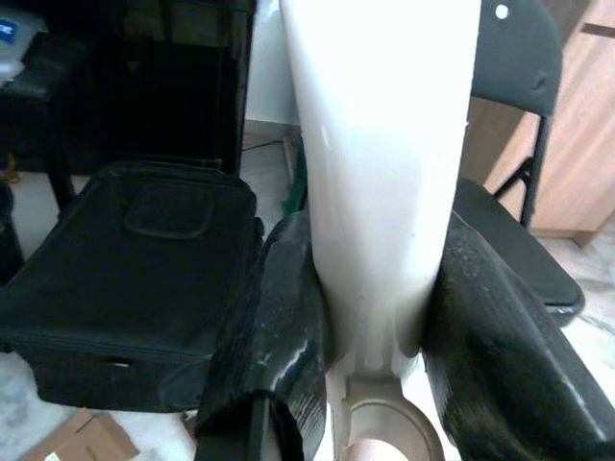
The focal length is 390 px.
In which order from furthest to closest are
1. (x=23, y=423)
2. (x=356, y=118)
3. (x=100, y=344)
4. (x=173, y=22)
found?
(x=173, y=22), (x=23, y=423), (x=100, y=344), (x=356, y=118)

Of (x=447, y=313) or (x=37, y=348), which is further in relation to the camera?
(x=37, y=348)

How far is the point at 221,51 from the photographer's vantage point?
0.86 m

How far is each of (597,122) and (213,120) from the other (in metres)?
1.03

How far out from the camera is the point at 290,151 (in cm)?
141.2

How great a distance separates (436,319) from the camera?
0.07m

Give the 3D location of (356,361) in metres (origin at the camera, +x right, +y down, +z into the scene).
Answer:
(0.008, 0.026, 0.071)

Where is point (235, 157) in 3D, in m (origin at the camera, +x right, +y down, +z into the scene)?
(-0.191, -0.159, 0.970)

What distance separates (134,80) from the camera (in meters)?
0.90

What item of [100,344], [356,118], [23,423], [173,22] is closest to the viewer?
[356,118]

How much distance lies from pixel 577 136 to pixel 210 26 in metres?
1.01

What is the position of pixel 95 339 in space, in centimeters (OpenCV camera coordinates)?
(-31.5, 17.2, 55.7)

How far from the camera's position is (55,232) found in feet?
2.30

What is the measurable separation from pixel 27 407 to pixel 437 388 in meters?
0.88

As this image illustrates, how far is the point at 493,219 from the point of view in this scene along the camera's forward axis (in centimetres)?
75.8

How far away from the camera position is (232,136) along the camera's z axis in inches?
36.86

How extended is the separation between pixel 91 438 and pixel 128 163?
556 millimetres

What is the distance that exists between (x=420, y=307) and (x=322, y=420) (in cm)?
2.5

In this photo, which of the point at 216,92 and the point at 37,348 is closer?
the point at 37,348

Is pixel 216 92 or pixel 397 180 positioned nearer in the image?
pixel 397 180

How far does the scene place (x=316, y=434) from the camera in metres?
0.06

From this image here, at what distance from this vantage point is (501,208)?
2.618 feet
